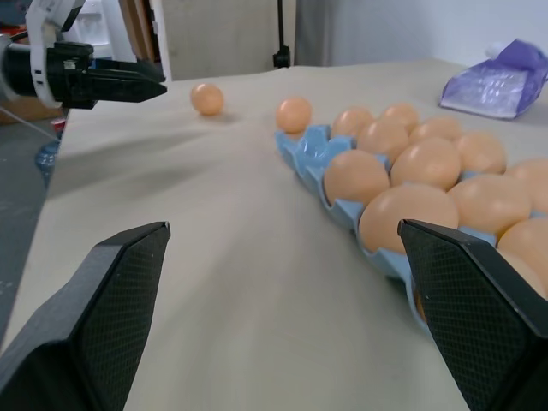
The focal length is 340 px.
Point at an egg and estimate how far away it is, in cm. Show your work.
Position in the image: (425, 203)
Edge pixels: (361, 238), (447, 195)
Apparent size = √((447 − 361)² + (238 − 195)²) = 96 px
Actual size ≈ 5.2 cm
Depth = focal length × actual size ÷ apparent size = 340 × 5.2 ÷ 96 = 18.4 cm
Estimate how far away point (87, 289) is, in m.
0.06
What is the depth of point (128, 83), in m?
0.31
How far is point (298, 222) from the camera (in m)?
0.25
